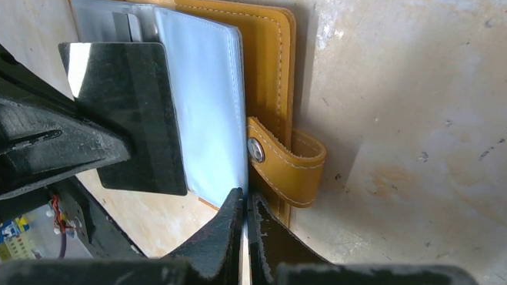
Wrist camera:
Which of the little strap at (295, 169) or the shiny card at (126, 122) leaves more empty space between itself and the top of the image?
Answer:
the little strap
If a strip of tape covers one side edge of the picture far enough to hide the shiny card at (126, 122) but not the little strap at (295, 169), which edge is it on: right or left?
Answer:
left
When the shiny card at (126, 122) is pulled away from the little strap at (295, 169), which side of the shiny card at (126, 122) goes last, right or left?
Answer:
right
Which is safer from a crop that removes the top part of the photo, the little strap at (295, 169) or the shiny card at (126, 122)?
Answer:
the little strap
